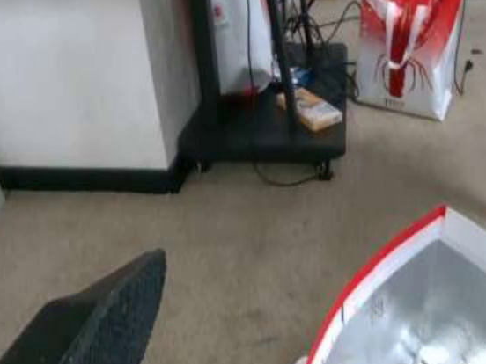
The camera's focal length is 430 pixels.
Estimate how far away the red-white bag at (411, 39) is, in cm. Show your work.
Physical size ≈ 26.8 cm
Opposite edges: (360, 34), (454, 45)
Size in pixels = √((454 − 360)² + (45 − 34)²) = 95 px
Distance = focal length × physical size / size in pixels = 430 × 26.8 / 95 = 121.3 cm
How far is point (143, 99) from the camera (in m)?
0.920
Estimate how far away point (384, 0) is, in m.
1.201
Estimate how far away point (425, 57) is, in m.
1.191
